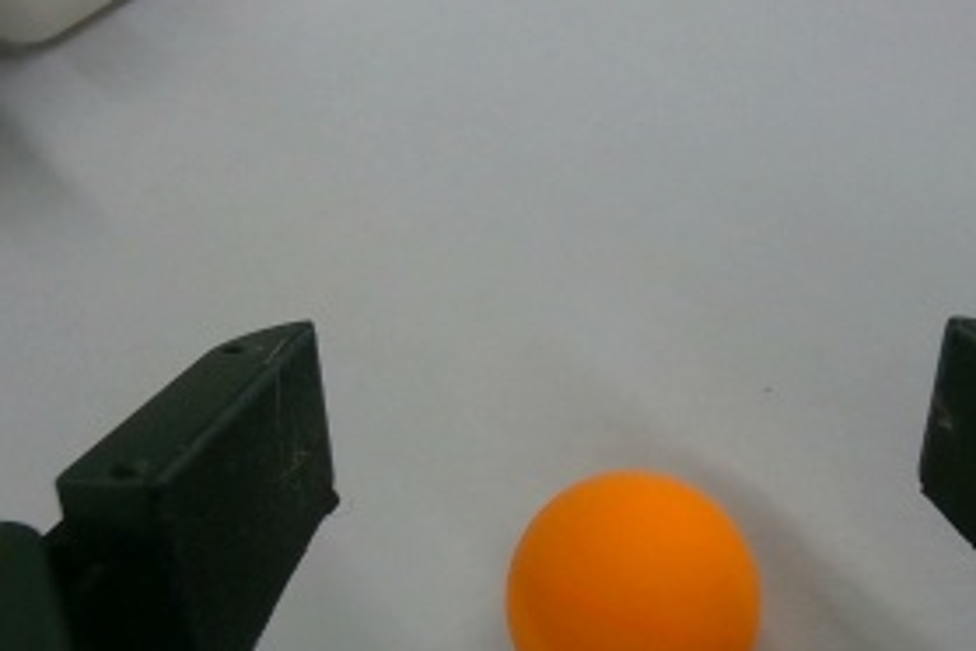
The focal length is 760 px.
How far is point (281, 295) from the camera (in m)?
0.201
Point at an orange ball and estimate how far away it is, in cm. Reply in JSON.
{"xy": [631, 579], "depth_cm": 10.8}
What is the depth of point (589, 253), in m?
0.187
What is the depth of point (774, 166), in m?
0.191
